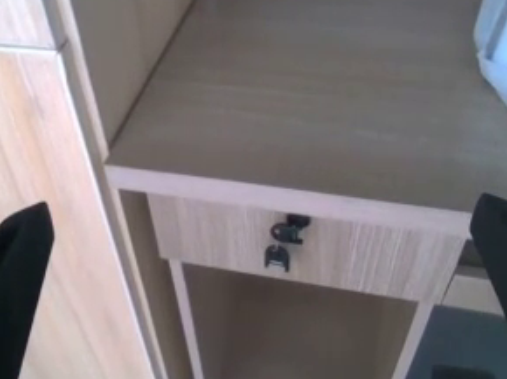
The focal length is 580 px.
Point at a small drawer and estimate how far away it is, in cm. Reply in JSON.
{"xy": [355, 257], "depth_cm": 54.2}
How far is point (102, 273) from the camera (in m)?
0.647
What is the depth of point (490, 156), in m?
0.491
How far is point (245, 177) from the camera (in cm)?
49.2
